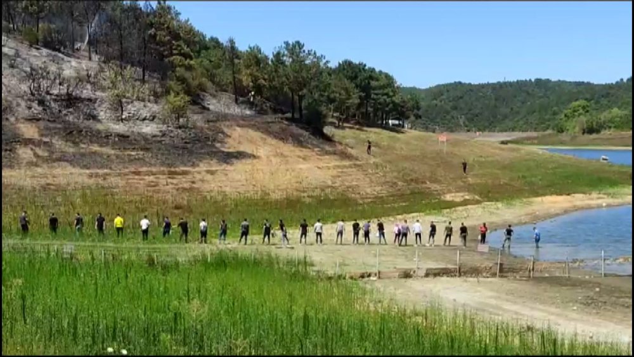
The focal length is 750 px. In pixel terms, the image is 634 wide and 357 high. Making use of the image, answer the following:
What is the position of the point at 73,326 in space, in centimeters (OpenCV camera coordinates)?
(-496, 302, 1515)

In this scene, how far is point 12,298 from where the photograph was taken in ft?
59.1

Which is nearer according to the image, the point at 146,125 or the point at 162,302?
the point at 162,302

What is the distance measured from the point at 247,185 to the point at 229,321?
138 feet

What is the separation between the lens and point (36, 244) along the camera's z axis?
3103 cm

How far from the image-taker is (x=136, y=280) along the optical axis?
21984mm

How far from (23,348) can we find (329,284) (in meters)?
14.3

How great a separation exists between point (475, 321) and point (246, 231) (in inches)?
714

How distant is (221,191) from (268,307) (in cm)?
3720

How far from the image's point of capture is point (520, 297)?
2775 cm

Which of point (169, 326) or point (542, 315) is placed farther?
point (542, 315)

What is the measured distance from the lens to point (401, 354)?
13.5 metres

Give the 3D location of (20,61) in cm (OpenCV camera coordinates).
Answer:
(-2792, -1099, 7019)

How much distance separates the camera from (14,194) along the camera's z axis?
47.9m

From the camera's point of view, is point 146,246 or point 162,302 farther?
point 146,246

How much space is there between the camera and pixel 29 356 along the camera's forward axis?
11.7 meters

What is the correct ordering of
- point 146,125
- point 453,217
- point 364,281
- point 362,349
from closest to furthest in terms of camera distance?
1. point 362,349
2. point 364,281
3. point 453,217
4. point 146,125

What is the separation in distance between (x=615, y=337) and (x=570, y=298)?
22.1 feet

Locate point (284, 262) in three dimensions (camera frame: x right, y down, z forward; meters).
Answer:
(-1.28, 3.35, 29.83)

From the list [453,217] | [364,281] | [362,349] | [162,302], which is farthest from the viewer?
[453,217]

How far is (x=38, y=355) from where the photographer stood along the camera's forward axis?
11922mm

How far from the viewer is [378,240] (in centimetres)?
4262

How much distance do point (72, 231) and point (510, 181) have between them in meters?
48.9
